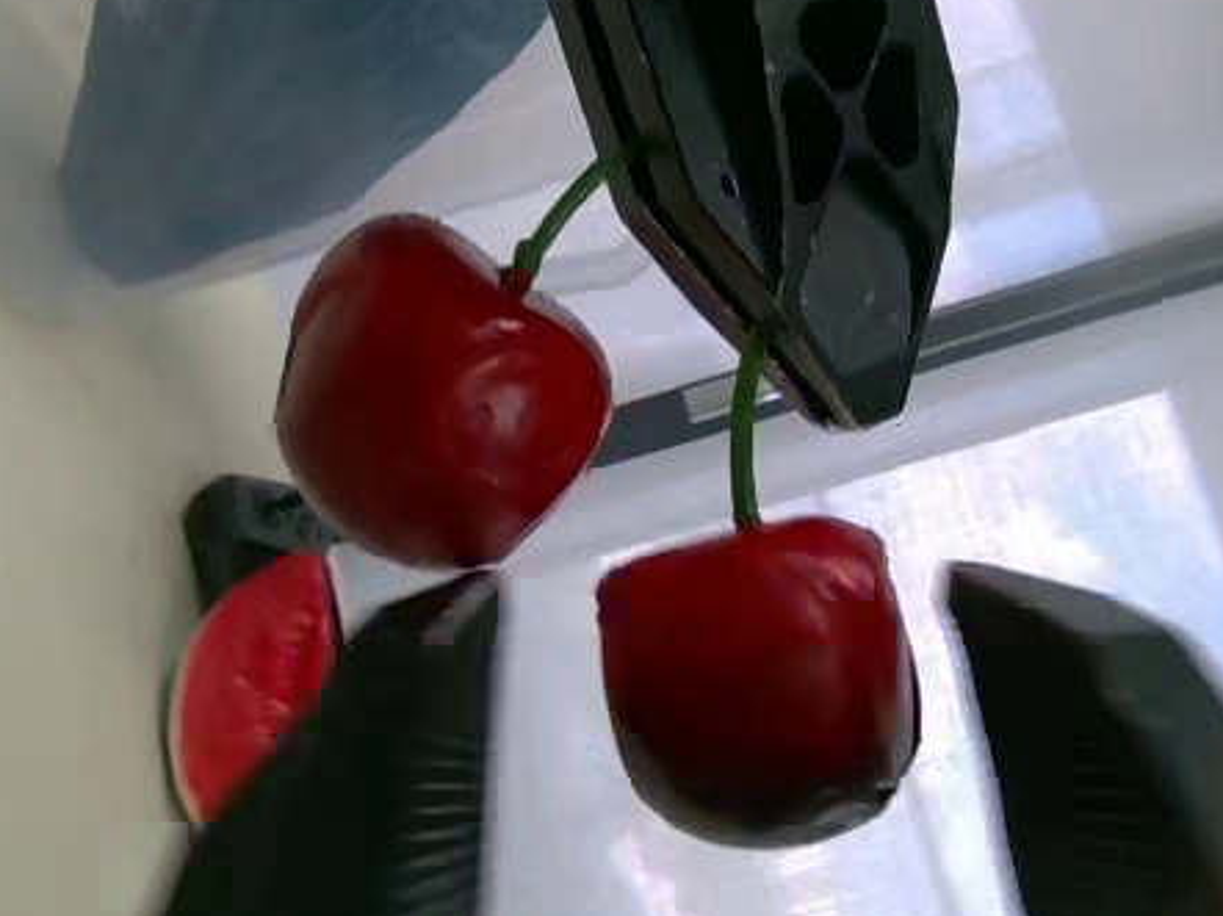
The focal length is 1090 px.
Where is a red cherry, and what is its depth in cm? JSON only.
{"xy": [444, 408], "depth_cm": 9.8}
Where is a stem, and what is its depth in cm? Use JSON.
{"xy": [756, 352], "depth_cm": 10.3}
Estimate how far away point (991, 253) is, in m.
0.776
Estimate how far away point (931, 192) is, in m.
0.097
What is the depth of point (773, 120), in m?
0.087
